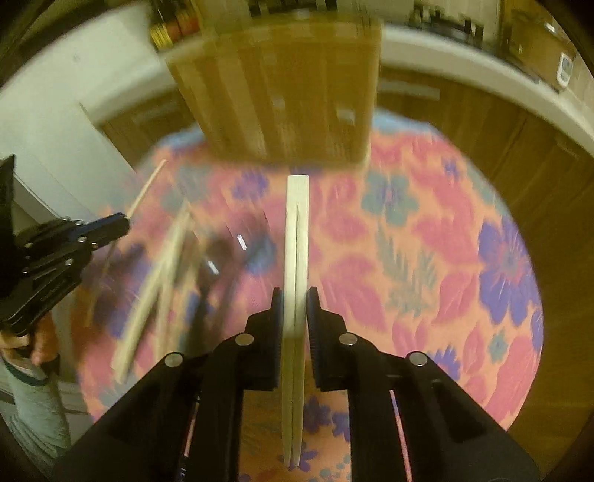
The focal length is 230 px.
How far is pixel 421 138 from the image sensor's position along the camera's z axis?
23.6 centimetres

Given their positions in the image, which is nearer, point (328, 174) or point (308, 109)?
point (308, 109)

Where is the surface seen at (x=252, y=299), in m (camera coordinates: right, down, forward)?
(-0.035, 0.047, 0.179)

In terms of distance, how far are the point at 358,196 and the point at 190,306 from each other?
0.611 feet

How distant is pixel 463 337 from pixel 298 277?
0.496 feet

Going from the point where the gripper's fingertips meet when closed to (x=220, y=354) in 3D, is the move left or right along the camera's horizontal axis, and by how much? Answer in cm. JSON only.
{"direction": "left", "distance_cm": 2.8}

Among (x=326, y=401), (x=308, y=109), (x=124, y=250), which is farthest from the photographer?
(x=124, y=250)

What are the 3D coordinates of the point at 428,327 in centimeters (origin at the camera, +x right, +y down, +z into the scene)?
(10.5, 6.9, 15.0)

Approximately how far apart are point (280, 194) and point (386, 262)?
0.118m

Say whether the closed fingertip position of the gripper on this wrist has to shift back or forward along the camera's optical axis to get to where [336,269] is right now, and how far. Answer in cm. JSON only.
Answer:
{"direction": "forward", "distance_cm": 5.3}

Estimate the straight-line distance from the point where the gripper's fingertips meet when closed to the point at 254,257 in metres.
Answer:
0.079

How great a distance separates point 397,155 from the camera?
0.746 feet

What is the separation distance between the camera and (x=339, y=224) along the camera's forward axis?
0.199 m

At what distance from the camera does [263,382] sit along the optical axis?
6.6 cm

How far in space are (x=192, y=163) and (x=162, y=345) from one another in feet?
0.725

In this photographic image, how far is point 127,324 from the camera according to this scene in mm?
179

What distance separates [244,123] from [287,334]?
0.189 meters

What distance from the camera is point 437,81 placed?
0.796ft

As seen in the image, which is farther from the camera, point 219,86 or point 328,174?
point 328,174

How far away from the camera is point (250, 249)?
200 mm

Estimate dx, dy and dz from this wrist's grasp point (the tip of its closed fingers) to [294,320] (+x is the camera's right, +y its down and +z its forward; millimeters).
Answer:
(-2, 4, -18)

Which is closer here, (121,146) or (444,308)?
(444,308)

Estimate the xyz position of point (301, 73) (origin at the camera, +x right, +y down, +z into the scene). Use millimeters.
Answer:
(4, -123, 135)

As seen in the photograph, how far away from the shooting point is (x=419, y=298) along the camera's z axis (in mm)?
161

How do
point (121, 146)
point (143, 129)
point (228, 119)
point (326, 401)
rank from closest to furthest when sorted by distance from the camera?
point (326, 401) < point (228, 119) < point (143, 129) < point (121, 146)

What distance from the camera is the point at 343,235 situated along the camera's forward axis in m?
0.194

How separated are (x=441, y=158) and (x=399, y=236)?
130mm
